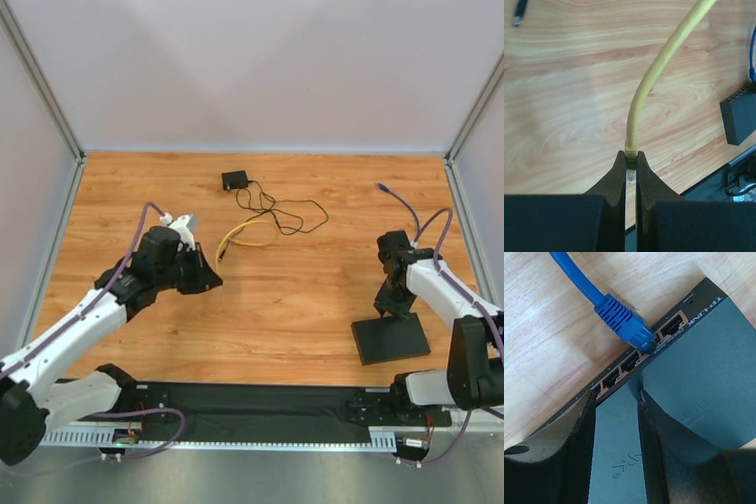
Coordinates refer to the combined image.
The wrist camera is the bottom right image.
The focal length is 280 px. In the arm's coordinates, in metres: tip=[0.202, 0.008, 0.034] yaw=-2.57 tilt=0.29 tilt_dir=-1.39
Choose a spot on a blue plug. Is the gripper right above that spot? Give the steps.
Blue plug: at (626, 323)
Going straight down, the gripper lands at: (616, 399)
Error right in the picture ≈ 0.006 m
Error up in the picture ≈ 0.041 m
Picture right, in the arm's axes = (cos(yaw), sin(yaw)) = (cos(-2.57), sin(-2.57)) = (-0.841, -0.541)
Picture up, in the arm's axes = (-sin(yaw), cos(yaw)) = (0.541, -0.841)
Move = error right × picture right + error up × picture up = 0.006 × (-0.841, -0.541) + 0.041 × (0.541, -0.841) = (0.017, -0.038) m
Target = tip + move = (0.202, 0.008) + (0.017, -0.038) = (0.219, -0.030) m
Distance to move = √(0.017² + (-0.038)²) = 0.042 m
Lined up (within 0.02 m)? 0.042 ≥ 0.02, so no
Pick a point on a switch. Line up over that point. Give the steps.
Switch: at (717, 370)
Going straight down, the gripper lands at: (616, 399)
Error right in the picture ≈ 0.053 m
Error up in the picture ≈ 0.014 m
Picture right, in the arm's axes = (cos(yaw), sin(yaw)) = (cos(-2.57), sin(-2.57)) = (-0.841, -0.541)
Picture up, in the arm's axes = (-sin(yaw), cos(yaw)) = (0.541, -0.841)
Move = error right × picture right + error up × picture up = 0.053 × (-0.841, -0.541) + 0.014 × (0.541, -0.841) = (-0.037, -0.040) m
Target = tip + move = (0.202, 0.008) + (-0.037, -0.040) = (0.165, -0.032) m
Distance to move = √((-0.037)² + (-0.040)²) = 0.054 m
Lined up already (within 0.02 m)? 0.054 ≥ 0.02, so no
